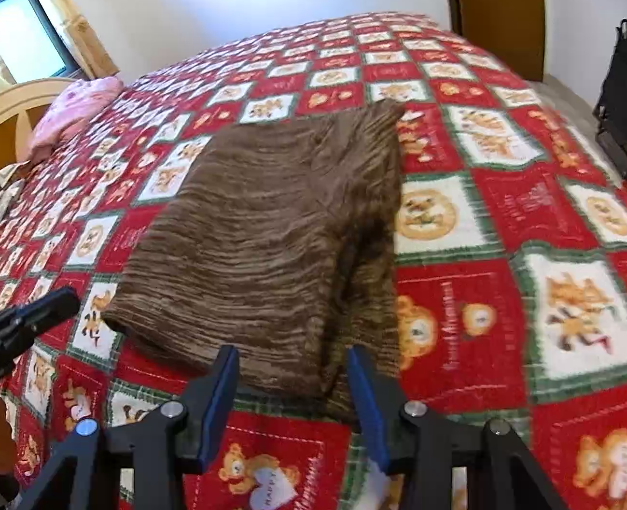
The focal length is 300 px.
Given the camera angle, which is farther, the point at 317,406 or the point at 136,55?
the point at 136,55

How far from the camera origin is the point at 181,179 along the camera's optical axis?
0.330 meters

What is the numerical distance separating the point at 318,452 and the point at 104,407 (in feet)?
0.566

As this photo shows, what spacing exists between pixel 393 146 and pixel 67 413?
367mm

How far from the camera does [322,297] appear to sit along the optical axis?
0.151 m

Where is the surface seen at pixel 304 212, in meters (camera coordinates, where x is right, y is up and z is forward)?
(-0.005, 0.028, 0.192)

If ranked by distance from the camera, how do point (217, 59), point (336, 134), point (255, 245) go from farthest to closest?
1. point (217, 59)
2. point (336, 134)
3. point (255, 245)

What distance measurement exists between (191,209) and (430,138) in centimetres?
23.5

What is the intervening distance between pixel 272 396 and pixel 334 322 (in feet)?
0.180

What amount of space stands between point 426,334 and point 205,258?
15.0cm

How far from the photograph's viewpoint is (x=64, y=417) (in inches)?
6.38

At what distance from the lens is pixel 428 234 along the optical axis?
0.631 ft

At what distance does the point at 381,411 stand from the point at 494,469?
0.040 metres

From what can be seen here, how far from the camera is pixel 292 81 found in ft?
1.491

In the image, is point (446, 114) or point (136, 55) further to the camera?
point (136, 55)

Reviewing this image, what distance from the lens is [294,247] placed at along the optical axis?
17.8 cm

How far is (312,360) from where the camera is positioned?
0.134 metres

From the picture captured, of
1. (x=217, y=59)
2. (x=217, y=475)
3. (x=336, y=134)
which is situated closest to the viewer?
(x=217, y=475)

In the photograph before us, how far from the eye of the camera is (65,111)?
90.1 centimetres

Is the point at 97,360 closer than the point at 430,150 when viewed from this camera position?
Yes

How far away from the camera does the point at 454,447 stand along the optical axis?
6.2cm

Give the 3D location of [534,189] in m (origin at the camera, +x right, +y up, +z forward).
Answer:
(0.176, 0.056, 0.182)

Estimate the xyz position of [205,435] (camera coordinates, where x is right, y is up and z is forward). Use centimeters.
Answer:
(-2.8, -4.7, 6.4)
